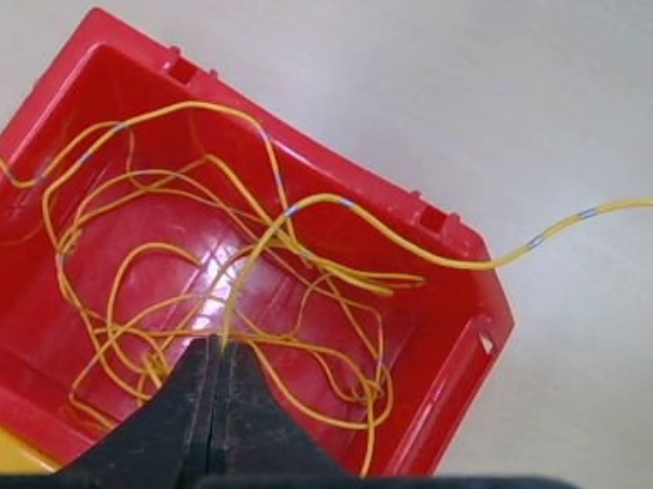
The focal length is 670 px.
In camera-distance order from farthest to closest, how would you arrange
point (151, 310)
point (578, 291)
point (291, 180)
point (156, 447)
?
point (578, 291) → point (151, 310) → point (291, 180) → point (156, 447)

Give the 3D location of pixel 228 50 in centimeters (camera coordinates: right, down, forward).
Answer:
(-4.3, -8.4, 29.0)

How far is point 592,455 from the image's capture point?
0.287 m

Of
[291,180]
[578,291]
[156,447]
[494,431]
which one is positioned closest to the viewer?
[156,447]

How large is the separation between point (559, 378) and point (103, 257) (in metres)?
0.196

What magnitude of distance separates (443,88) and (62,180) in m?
0.172

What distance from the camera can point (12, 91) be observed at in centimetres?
26.7

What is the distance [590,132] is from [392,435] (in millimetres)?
174

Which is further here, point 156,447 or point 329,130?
point 329,130

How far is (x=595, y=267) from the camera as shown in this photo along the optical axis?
0.305 metres

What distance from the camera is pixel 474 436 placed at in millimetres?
278

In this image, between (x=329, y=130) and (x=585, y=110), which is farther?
(x=585, y=110)

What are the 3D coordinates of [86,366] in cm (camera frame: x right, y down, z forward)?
(-9.1, 4.6, 24.4)

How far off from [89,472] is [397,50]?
266 millimetres

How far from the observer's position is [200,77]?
7.98 inches

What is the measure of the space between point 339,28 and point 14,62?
0.140 metres

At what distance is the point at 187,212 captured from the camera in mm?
267

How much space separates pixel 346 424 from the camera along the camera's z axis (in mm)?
256

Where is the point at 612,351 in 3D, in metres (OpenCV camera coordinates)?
(0.121, 0.046, 0.298)

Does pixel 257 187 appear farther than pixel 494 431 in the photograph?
No

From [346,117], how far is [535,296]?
112mm

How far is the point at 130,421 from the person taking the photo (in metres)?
0.092

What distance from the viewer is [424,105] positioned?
304 mm
